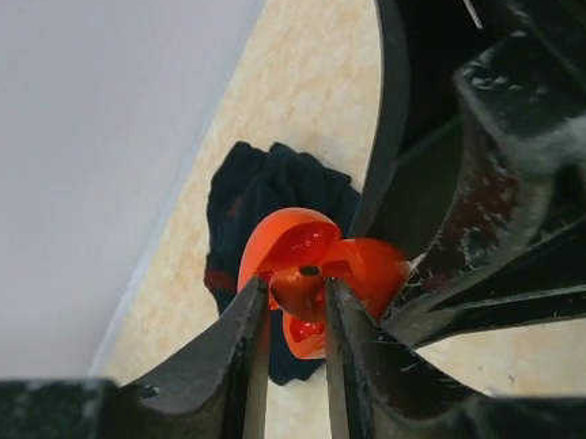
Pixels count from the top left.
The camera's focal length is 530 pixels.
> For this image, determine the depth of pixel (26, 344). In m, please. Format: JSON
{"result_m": 0.727}
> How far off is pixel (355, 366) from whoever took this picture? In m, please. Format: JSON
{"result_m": 0.087}
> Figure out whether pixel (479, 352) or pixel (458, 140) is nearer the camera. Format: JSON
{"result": "pixel (458, 140)"}
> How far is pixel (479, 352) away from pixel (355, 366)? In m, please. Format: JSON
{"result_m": 0.314}
